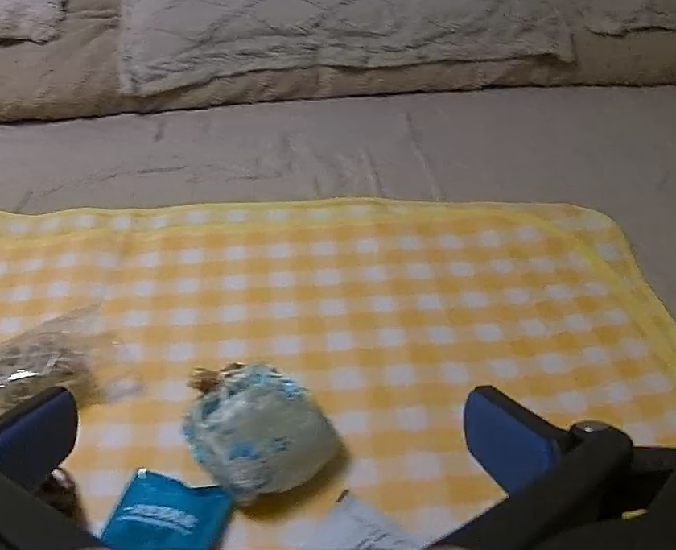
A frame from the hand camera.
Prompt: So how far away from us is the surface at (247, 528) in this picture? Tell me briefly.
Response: 0.31 metres from the camera.

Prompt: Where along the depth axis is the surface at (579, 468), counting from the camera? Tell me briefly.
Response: About 0.08 metres.

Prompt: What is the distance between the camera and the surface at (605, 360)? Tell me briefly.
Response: 0.42 metres, roughly.

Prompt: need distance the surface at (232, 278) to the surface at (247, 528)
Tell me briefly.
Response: About 0.24 metres, straight-line.

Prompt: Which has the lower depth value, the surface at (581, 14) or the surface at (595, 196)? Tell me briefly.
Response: That would be the surface at (595, 196).

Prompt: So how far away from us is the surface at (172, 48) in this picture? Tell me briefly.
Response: The depth is 0.77 metres.

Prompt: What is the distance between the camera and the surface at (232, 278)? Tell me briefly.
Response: Close to 0.50 metres.

